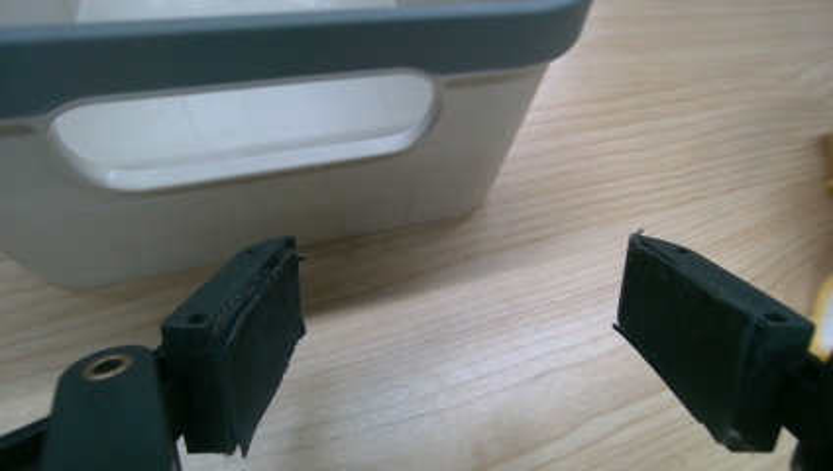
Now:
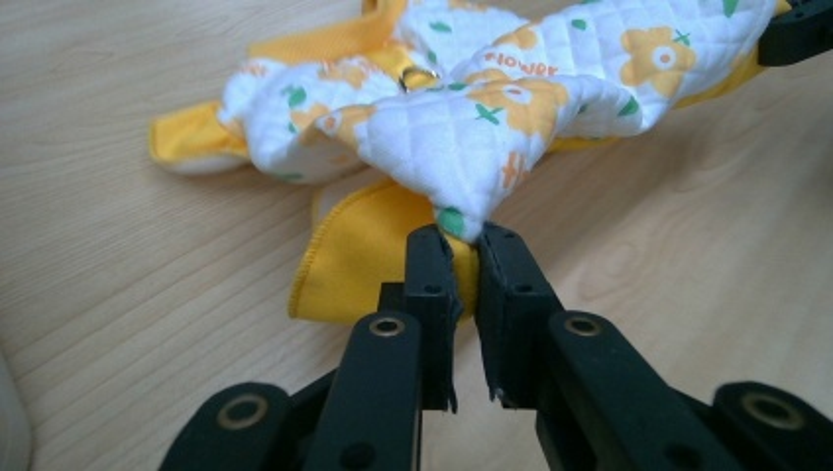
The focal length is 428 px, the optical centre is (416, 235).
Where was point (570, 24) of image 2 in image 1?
out of view
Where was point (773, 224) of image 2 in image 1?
out of view
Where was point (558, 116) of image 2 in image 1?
out of view
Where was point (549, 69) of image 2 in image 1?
out of view
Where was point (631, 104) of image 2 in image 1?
out of view
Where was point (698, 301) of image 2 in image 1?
out of view
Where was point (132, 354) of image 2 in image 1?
[537, 150]
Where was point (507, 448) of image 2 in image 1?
out of view
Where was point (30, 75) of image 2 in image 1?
out of view
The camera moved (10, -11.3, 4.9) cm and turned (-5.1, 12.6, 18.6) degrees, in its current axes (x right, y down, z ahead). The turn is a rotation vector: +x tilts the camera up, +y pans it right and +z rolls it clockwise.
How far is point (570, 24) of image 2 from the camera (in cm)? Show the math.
Same point in image 1: out of view, so can't triangulate
Depth by eye ~ 17.3 cm
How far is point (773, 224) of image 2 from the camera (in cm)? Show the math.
Same point in image 1: out of view, so can't triangulate
Depth by eye ~ 22.8 cm
